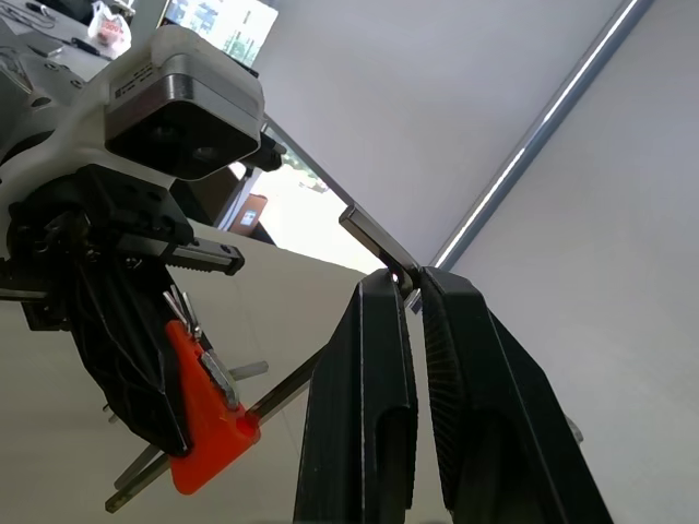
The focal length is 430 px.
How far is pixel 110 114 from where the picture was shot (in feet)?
0.453

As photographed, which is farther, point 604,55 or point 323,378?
point 604,55

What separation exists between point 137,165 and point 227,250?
0.054m

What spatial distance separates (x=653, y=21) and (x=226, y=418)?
108.3 cm

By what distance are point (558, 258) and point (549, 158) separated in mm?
210

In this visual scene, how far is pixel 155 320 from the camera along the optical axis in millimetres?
133

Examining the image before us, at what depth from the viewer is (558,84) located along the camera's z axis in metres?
0.874

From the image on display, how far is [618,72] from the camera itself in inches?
33.22

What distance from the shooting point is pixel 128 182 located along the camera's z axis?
6.26 inches

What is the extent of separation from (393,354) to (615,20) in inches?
41.07

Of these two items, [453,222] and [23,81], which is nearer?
[23,81]

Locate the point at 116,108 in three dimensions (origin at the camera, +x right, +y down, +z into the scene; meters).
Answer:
(-0.073, -0.049, 0.137)

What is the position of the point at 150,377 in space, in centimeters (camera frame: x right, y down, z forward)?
(-5.4, 3.2, 11.8)

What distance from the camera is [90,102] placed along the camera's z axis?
0.142 metres

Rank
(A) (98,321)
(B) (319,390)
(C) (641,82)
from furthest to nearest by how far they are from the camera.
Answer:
1. (C) (641,82)
2. (A) (98,321)
3. (B) (319,390)

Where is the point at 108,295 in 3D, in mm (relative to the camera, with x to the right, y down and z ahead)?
(-73, 11, 133)

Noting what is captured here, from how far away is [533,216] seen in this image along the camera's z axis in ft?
2.947

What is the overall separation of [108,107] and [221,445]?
0.112 m

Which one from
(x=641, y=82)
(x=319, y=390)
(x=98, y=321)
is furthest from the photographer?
(x=641, y=82)

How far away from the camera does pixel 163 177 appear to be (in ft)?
0.562

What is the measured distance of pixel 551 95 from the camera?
0.880 m

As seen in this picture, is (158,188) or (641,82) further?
(641,82)

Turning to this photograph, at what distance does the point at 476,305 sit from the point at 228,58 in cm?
12.4
